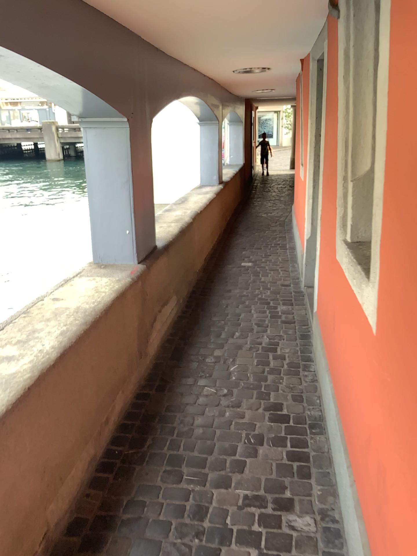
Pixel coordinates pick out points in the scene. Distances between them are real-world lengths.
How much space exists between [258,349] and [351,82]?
72.2 inches

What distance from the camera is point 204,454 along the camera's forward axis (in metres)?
2.17

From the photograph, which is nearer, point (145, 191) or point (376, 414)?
point (376, 414)

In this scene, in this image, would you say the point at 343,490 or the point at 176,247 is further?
the point at 176,247

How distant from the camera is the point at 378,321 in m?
1.19

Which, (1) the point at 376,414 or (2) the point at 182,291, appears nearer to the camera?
(1) the point at 376,414

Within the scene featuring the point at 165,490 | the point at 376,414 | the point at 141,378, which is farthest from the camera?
the point at 141,378

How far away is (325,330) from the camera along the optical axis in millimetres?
2539

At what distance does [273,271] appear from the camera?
4703 millimetres

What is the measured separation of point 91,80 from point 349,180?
125 cm

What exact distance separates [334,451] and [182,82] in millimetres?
3169

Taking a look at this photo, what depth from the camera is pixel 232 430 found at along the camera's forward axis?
233cm

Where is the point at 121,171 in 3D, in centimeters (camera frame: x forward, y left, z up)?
(279, 52, 60)

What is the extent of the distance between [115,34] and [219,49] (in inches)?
45.4

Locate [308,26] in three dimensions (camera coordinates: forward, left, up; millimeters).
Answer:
(2730, -593, 1446)

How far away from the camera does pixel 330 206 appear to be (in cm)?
270

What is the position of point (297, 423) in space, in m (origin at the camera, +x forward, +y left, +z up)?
(2.36, -0.46, -0.77)

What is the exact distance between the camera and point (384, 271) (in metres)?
1.10

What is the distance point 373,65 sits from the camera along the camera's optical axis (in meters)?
1.62

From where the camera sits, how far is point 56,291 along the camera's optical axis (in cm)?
244

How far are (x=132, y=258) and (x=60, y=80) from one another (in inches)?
50.0

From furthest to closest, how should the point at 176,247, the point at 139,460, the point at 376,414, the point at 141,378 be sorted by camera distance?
the point at 176,247
the point at 141,378
the point at 139,460
the point at 376,414

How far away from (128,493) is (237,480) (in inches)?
18.3
